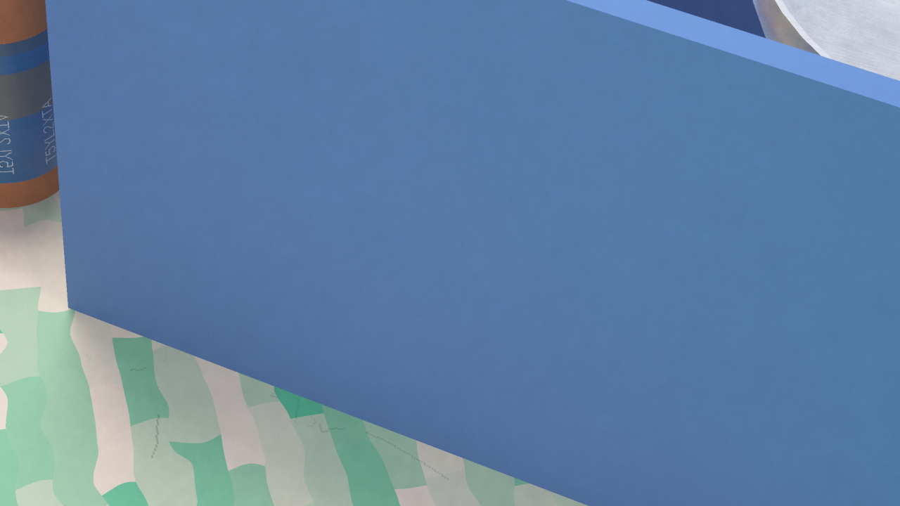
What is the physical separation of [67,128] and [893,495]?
32.9cm

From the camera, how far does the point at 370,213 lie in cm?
48.3

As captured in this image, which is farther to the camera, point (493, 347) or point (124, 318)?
point (124, 318)

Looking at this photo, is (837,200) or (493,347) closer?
(837,200)

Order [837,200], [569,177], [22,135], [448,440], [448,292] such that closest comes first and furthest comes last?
1. [837,200]
2. [569,177]
3. [448,292]
4. [448,440]
5. [22,135]

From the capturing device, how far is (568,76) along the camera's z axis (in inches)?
16.45

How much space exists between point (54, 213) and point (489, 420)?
0.23 meters

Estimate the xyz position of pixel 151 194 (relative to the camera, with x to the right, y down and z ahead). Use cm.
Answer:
(-11.3, -2.2, 51.6)

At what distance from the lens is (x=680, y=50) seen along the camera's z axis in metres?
0.40

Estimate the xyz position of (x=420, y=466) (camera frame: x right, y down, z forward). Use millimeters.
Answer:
(-12, 86, 546)

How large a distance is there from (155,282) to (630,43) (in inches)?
9.32

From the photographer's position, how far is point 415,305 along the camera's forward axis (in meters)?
0.51

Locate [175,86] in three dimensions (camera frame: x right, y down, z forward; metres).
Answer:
(-0.096, -0.058, 0.477)

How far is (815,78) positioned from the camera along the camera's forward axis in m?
0.39

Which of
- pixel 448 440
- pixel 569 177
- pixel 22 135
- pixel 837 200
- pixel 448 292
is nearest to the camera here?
pixel 837 200

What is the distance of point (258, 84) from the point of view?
463mm

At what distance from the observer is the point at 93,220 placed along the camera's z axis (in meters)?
0.54

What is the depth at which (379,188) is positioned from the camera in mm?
474

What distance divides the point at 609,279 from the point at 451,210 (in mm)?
59

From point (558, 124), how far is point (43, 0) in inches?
9.66

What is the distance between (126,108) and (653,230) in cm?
19.5

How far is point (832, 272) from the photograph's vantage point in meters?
0.43
